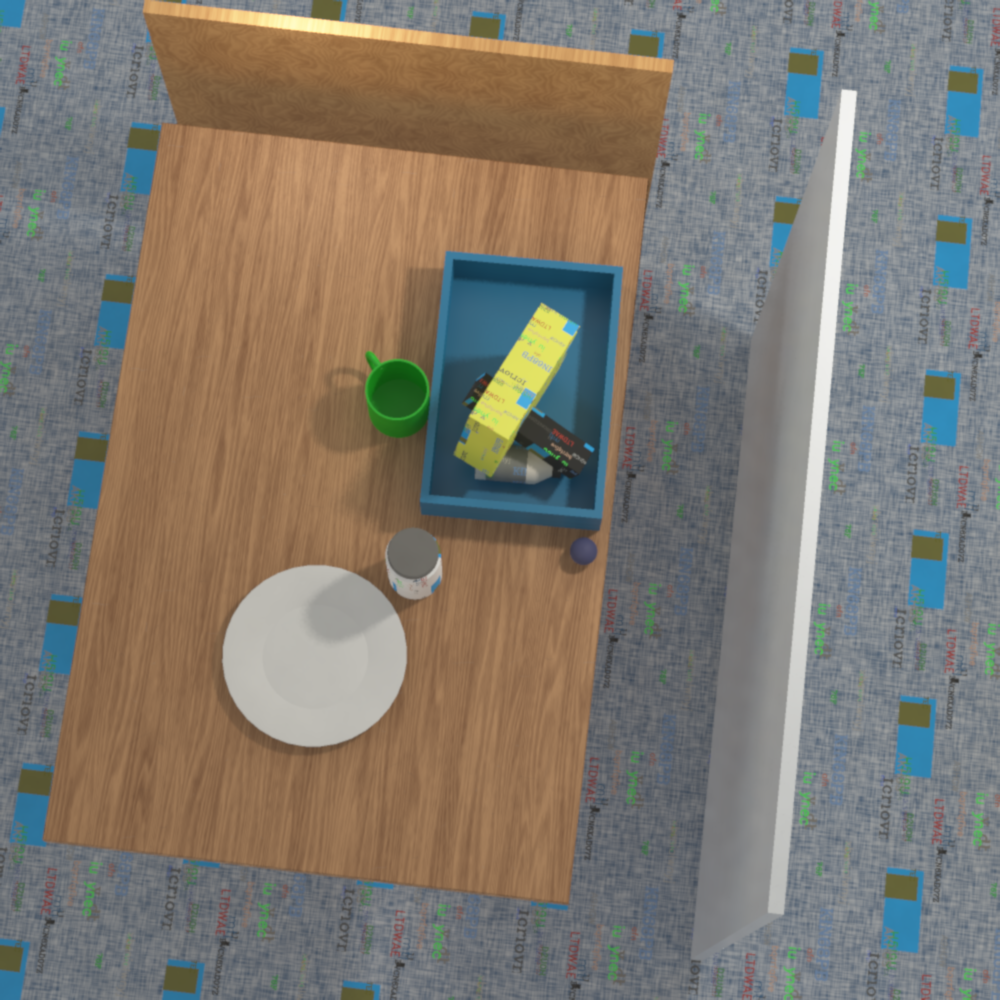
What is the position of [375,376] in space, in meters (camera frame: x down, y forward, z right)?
(-0.178, 3.368, -0.180)

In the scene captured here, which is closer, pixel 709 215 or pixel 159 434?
pixel 159 434

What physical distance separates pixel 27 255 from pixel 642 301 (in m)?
1.121

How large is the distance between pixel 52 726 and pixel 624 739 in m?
0.989

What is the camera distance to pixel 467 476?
3.399 m

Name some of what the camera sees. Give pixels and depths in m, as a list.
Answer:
- mug (397, 396): 3.427 m
- plate (314, 655): 3.331 m

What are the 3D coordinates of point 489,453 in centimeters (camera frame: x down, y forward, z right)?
(-6.5, 326.8, -1.5)

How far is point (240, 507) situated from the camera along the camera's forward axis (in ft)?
11.114

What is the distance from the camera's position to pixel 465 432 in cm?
324.9

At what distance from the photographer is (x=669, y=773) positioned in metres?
4.023

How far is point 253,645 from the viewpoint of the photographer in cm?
333.0

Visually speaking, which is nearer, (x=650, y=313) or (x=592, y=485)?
(x=592, y=485)

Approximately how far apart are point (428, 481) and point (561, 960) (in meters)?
1.037

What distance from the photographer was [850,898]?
397.3 cm

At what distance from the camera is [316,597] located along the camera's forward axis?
10.987 feet

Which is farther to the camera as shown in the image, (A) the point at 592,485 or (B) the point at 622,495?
(B) the point at 622,495

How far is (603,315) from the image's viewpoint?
346.1 centimetres

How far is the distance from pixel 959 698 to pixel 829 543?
0.351 m
